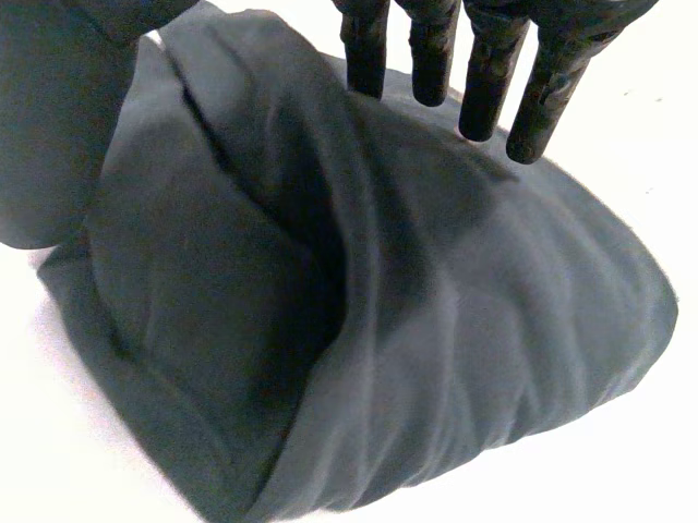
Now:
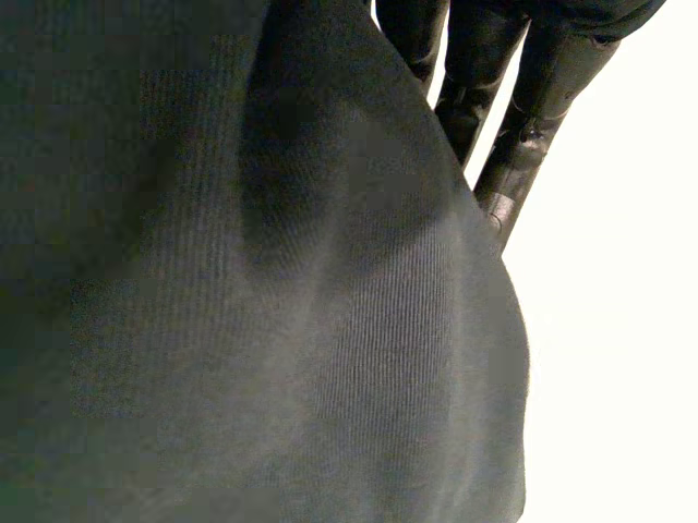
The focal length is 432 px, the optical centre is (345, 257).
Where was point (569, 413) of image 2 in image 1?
out of view
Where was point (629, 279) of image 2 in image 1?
out of view
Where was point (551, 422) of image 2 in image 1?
out of view
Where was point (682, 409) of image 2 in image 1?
out of view
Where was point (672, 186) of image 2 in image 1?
out of view
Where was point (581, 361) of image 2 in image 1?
out of view
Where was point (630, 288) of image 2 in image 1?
out of view
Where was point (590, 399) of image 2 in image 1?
out of view
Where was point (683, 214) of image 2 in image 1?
out of view
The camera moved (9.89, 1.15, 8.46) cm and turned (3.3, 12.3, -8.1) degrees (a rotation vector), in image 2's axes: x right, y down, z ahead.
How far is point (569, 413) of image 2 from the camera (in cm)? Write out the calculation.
In image 1: out of view, so can't triangulate
Estimated depth ≈ 54.7 cm
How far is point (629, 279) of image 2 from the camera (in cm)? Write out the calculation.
In image 1: out of view, so can't triangulate
Estimated depth ≈ 50.9 cm
